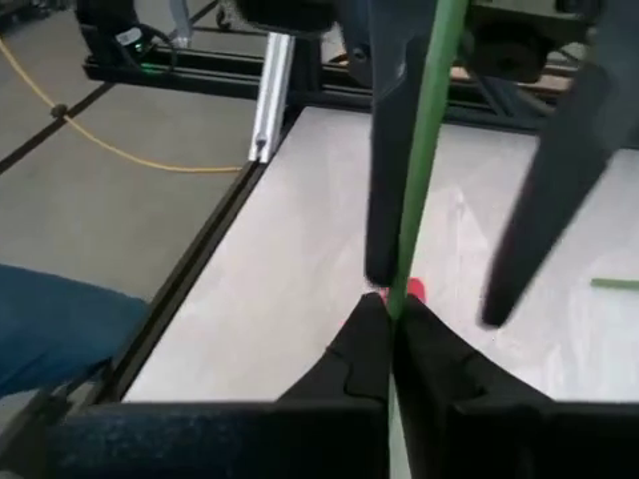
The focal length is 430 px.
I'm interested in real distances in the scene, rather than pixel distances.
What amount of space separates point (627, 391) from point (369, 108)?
34.9 cm

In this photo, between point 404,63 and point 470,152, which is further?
point 470,152

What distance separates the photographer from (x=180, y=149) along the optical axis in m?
1.861

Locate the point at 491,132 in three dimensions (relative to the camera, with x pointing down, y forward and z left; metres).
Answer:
(-0.111, 0.436, -0.179)

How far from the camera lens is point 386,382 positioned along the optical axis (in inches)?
2.52

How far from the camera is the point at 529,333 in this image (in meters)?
0.274

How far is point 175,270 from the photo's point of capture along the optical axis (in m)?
0.324

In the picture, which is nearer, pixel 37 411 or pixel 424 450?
pixel 424 450

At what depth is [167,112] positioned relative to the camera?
2.082 m

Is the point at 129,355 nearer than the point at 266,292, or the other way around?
the point at 129,355

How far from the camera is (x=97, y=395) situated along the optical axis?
254 millimetres

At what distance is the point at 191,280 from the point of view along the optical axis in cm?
31.7

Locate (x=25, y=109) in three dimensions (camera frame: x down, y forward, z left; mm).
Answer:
(-628, 2173, 1414)

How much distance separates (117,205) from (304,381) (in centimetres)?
172.7

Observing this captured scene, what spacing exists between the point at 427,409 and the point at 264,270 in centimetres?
26.1

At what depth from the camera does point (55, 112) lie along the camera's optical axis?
84.46 inches

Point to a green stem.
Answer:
(421, 147)

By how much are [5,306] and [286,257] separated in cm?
47.7
